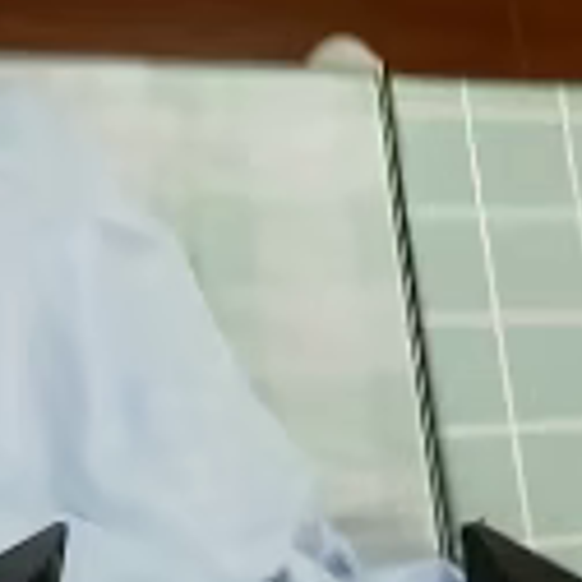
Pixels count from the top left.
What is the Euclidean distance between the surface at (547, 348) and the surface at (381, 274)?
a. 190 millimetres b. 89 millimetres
b. 89 millimetres
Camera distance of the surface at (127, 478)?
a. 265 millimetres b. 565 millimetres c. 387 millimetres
c. 387 millimetres
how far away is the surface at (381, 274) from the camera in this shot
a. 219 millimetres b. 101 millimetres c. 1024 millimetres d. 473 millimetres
d. 473 millimetres
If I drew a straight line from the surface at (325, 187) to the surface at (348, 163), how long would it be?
18 millimetres
